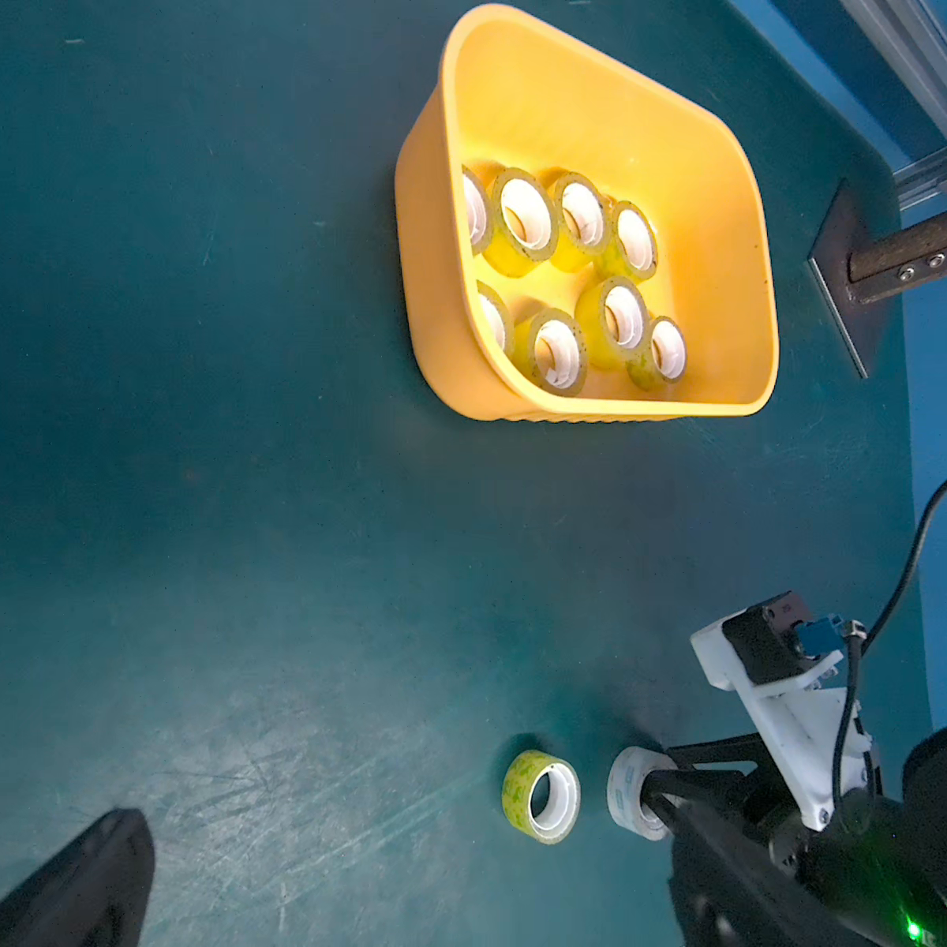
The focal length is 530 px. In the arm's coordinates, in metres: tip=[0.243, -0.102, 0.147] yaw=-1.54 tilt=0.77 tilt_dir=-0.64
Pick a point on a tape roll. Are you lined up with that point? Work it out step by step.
Tape roll: at (534, 767)
Going straight down, the gripper lands at: (235, 673)
Gap right in the image ≈ 0.148 m
Gap up in the image ≈ -0.057 m
Image right, in the arm's axes = (cos(yaw), sin(yaw)) = (cos(-1.54), sin(-1.54)) = (0.031, -1.000)
Image up, in the arm's axes = (-sin(yaw), cos(yaw)) = (1.000, 0.031)
Move = gap right × image right + gap up × image up = 0.148 × (0.031, -1.000) + (-0.057) × (1.000, 0.031) = (-0.052, -0.150) m
Target = tip + move = (0.243, -0.102) + (-0.052, -0.150) = (0.191, -0.252) m
Distance to move = √((-0.052)² + (-0.150)²) = 0.159 m
Lined up (within 0.02 m)? 0.159 ≥ 0.02, so no
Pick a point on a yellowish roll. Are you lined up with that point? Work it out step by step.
Yellowish roll: at (576, 199)
Going straight down, the gripper lands at: (235, 673)
Gap right in the image ≈ 0.178 m
Gap up in the image ≈ 0.236 m
Image right, in the arm's axes = (cos(yaw), sin(yaw)) = (cos(-1.54), sin(-1.54)) = (0.031, -1.000)
Image up, in the arm's axes = (-sin(yaw), cos(yaw)) = (1.000, 0.031)
Move = gap right × image right + gap up × image up = 0.178 × (0.031, -1.000) + 0.236 × (1.000, 0.031) = (0.242, -0.171) m
Target = tip + move = (0.243, -0.102) + (0.242, -0.171) = (0.485, -0.273) m
Distance to move = √(0.242² + (-0.171)²) = 0.296 m
Lined up (within 0.02 m)? 0.296 ≥ 0.02, so no
